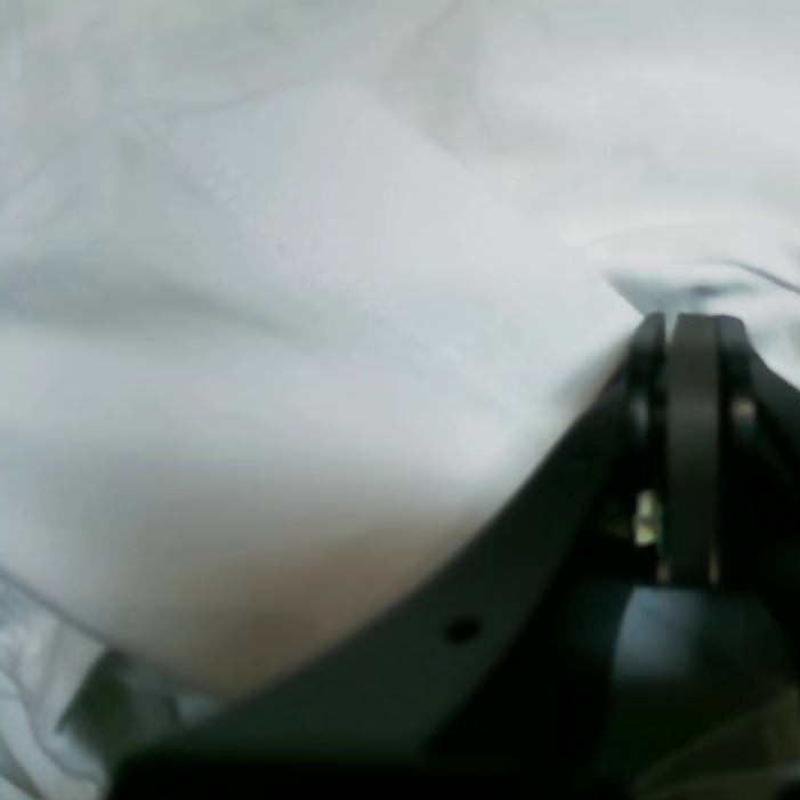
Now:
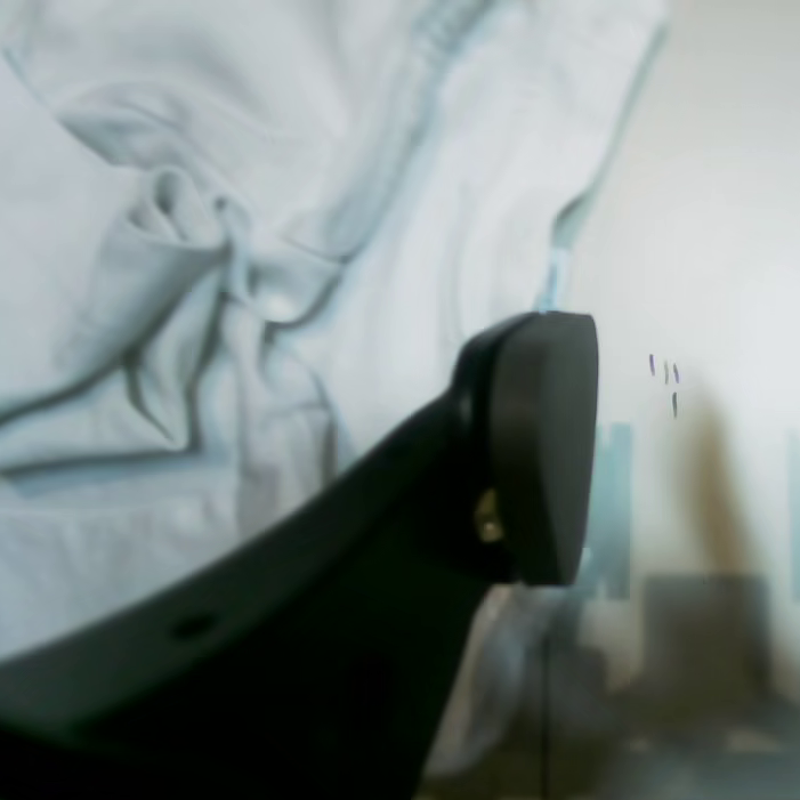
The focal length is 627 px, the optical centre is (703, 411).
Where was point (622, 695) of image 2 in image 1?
out of view
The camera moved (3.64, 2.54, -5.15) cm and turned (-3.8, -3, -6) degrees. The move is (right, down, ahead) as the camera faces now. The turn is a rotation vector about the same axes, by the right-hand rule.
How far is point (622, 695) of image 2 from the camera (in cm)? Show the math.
In image 1: out of view, so can't triangulate
Depth ~ 18.5 cm
